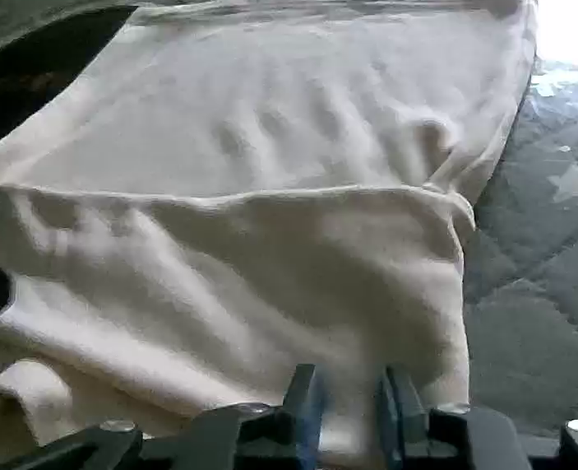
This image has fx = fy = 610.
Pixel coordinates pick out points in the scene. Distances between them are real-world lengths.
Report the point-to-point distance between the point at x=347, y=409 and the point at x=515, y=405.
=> 0.056 m
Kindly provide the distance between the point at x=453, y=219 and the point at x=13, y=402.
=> 0.154 m
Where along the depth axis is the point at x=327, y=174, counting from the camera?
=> 0.244 m
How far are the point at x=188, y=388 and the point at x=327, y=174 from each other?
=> 0.115 m
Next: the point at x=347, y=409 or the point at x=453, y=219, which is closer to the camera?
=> the point at x=347, y=409
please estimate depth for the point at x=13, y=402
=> 0.172 m
